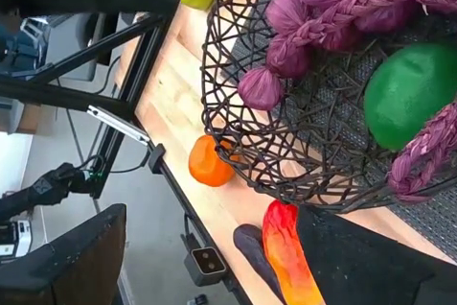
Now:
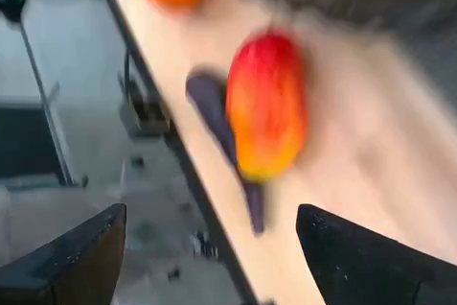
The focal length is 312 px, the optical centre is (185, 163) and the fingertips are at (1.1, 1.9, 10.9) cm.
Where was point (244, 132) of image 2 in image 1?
[283, 272]
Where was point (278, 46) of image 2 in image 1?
[291, 210]
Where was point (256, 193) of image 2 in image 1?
out of view
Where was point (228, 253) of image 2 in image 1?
out of view
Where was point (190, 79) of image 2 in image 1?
[235, 233]
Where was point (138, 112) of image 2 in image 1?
[200, 262]
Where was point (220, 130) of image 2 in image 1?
[266, 271]
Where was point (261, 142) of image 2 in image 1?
[296, 279]
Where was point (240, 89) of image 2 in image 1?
[273, 240]
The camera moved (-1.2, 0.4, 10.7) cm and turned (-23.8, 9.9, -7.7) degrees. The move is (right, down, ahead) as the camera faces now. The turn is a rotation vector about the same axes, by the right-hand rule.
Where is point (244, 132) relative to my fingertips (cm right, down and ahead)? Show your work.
Same point in image 1: (283, 272)
Lens distortion: small
With the camera's turn undone = (283, 272) rotated by (23.8, -9.9, 7.7) degrees = (216, 144)
Shift in x = 216 - 244 = -28 px
Pixels from centre = 216 - 185 = 31 px
Depth = (focal length · move right - pixels from centre · move ahead) / shift = (312 · (-1.2) - 31 · 10.7) / (-28) = (-374.4 - 331.7) / (-28) = -706.1 / (-28) = 25.2 cm
Right of the camera = (x - centre x) · depth / focal length = (244 - 185) · 25.2 / 312 = 4.8 cm
Down from the camera = (y - centre y) · depth / focal length = (132 - 163) · 25.2 / 312 = -2.5 cm
Offset = (right, down, depth) - fingertips = (4.8, -2.5, 25.2) - (1.1, 1.9, 10.9) = (3.7, -4.4, 14.3) cm
Is that point where the fingertips would close? no
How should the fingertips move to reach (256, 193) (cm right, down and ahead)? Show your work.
Same point in image 1: out of view, so can't triangulate
Depth by eye ≈ 28.5 cm
Right of the camera = (x - centre x) · depth / focal length = (256 - 185) · 28.5 / 312 = 6.5 cm
Down from the camera = (y - centre y) · depth / focal length = (193 - 163) · 28.5 / 312 = 2.7 cm
Offset = (right, down, depth) - fingertips = (6.5, 2.7, 28.5) - (1.1, 1.9, 10.9) = (5.4, 0.8, 17.6) cm
Is that point where the fingertips would close? no
